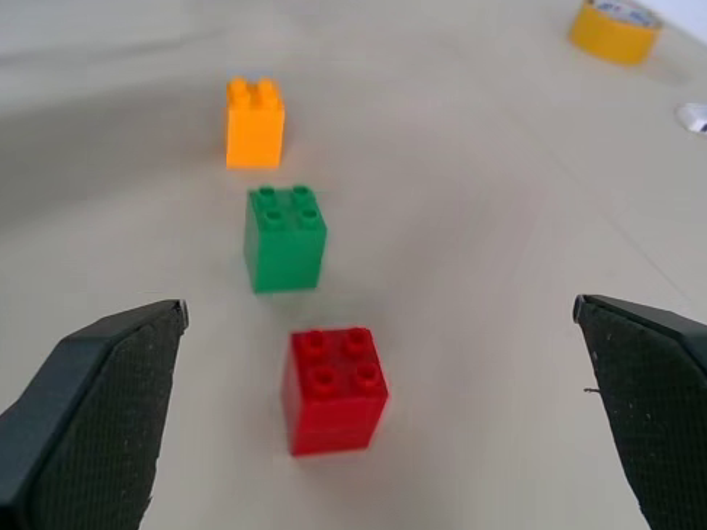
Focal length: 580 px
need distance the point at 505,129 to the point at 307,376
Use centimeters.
approx. 31.5 centimeters

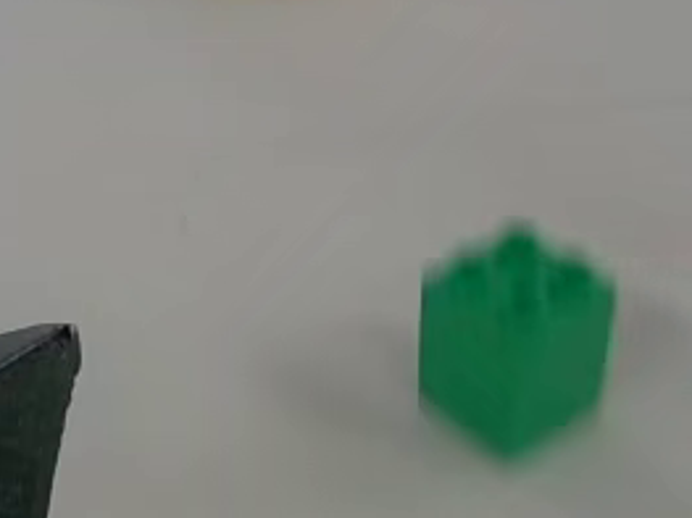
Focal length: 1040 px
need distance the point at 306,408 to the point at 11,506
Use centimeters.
approx. 17.3 centimeters

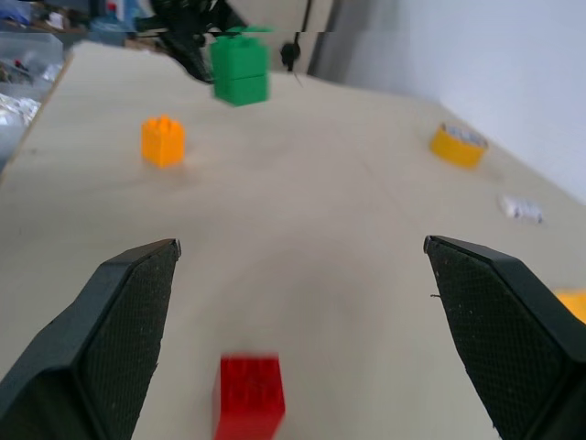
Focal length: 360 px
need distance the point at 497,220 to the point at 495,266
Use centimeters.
approx. 44.0 centimeters

